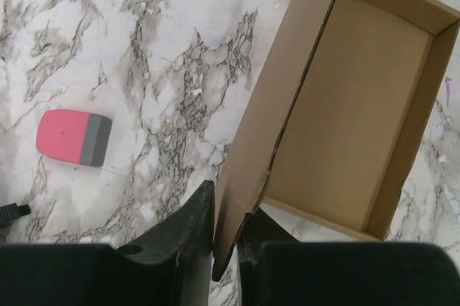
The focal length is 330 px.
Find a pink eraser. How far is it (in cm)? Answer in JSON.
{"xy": [74, 131], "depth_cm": 26.3}
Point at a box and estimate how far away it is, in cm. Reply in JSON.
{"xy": [320, 160], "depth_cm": 27.9}
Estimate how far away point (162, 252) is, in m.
0.071
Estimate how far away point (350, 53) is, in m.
0.286
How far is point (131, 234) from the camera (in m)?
0.278
